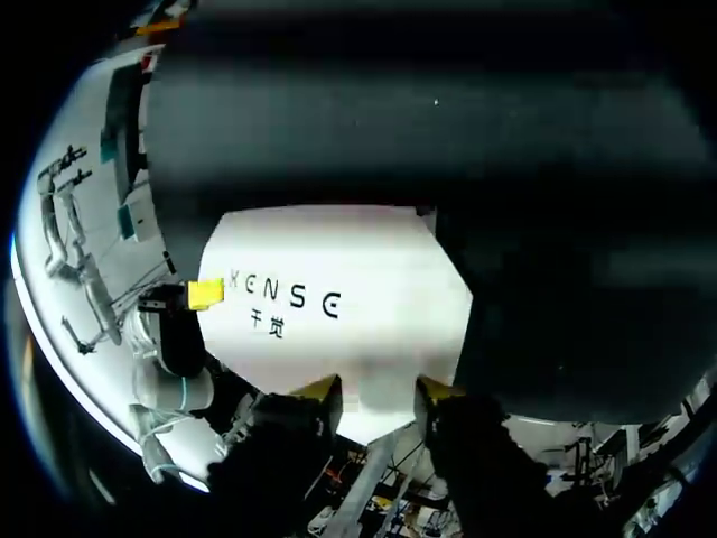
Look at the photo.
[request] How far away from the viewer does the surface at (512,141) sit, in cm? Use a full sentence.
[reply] The range from the camera to the surface at (512,141) is 10.4 centimetres.
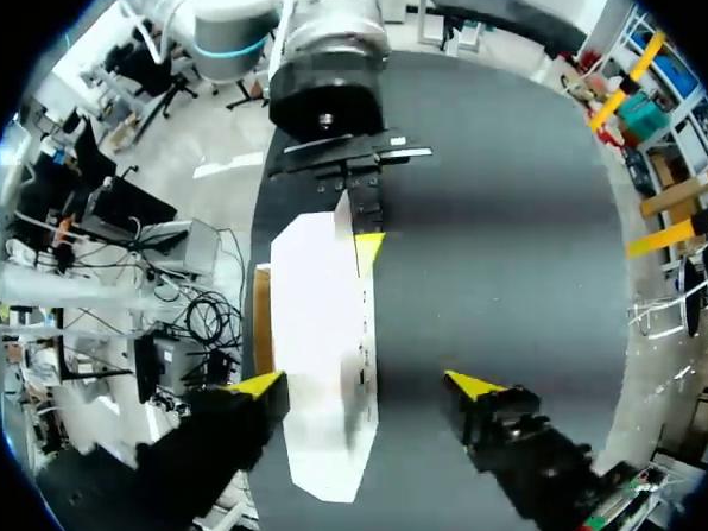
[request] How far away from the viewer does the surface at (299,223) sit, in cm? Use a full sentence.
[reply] The range from the camera to the surface at (299,223) is 14.4 centimetres.
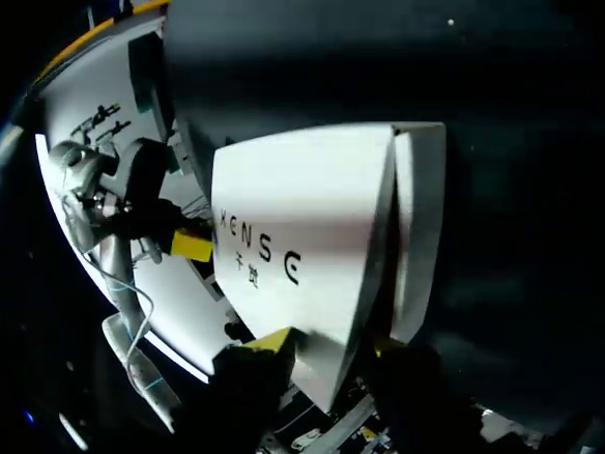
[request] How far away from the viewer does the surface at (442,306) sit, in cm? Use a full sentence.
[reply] The range from the camera to the surface at (442,306) is 11.5 centimetres.
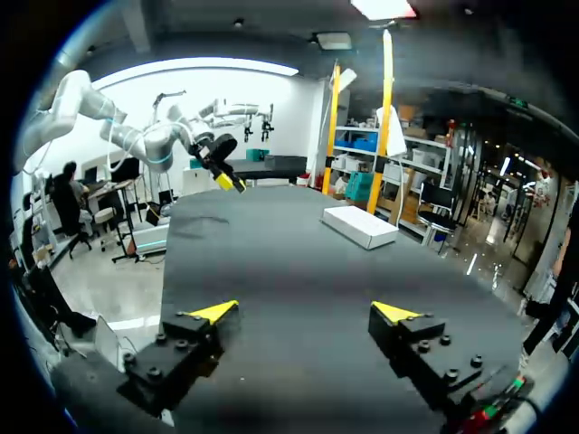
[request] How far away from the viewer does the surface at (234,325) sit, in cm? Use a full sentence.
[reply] The range from the camera to the surface at (234,325) is 10.0 centimetres.
